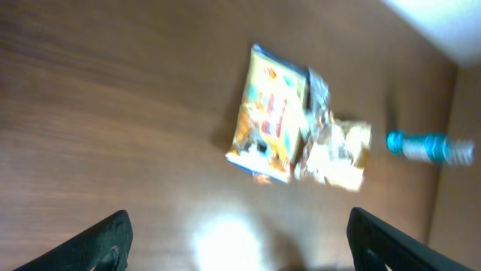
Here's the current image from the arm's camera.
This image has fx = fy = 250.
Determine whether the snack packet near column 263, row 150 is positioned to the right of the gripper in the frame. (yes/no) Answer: yes
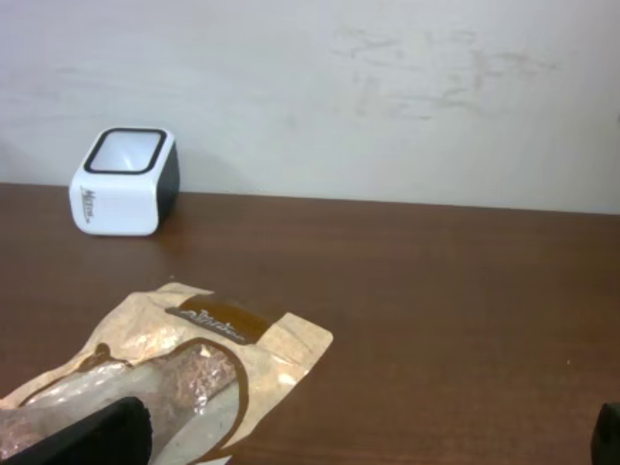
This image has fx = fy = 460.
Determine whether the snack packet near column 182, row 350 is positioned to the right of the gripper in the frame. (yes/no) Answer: no
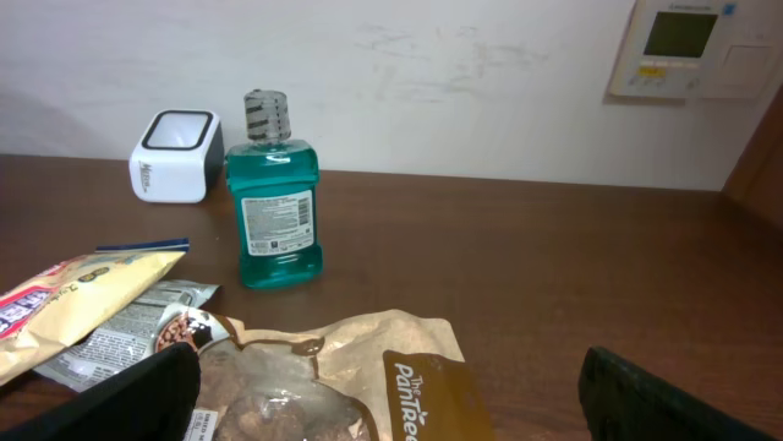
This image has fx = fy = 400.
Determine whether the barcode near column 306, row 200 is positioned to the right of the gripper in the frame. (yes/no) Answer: no
